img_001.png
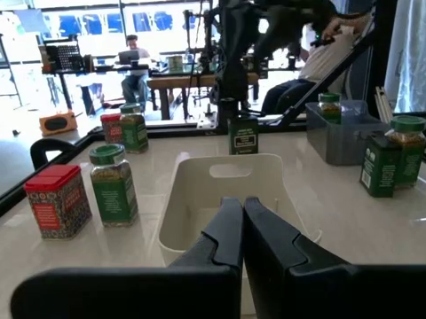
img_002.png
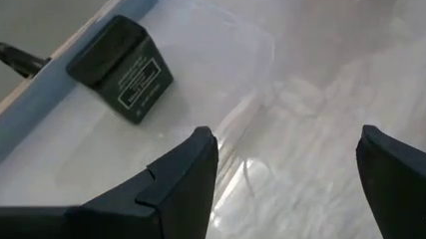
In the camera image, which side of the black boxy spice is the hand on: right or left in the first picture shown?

left

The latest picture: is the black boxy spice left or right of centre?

left

